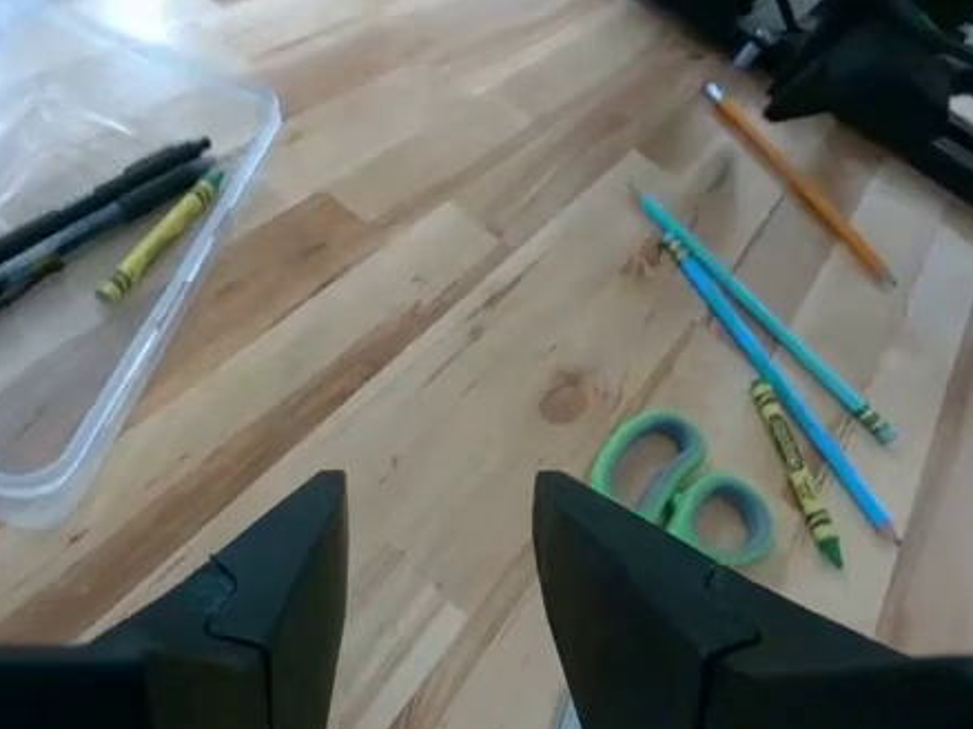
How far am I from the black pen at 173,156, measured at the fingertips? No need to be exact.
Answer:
26 cm.
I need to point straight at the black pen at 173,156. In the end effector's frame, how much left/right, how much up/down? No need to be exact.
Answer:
Left: 10 cm; up: 4 cm.
